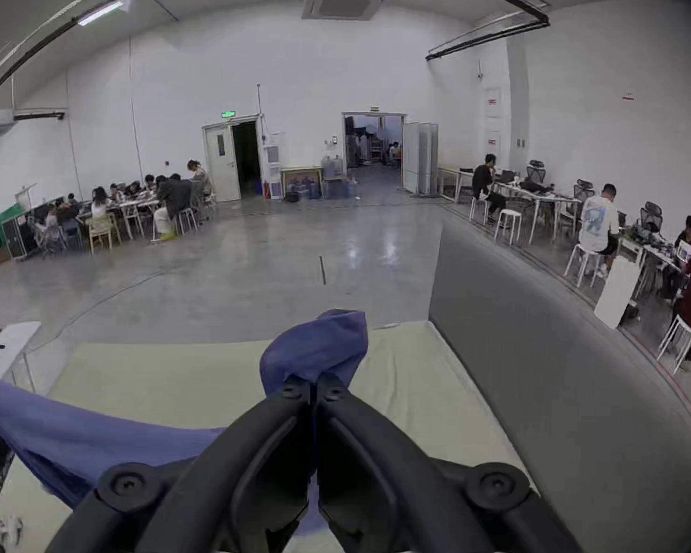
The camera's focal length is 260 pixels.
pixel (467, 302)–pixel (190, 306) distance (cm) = 235
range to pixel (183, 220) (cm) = 426
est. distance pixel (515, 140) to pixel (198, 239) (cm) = 794
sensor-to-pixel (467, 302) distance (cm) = 97
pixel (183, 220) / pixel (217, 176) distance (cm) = 239
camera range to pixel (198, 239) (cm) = 392
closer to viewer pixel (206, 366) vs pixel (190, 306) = pixel (206, 366)
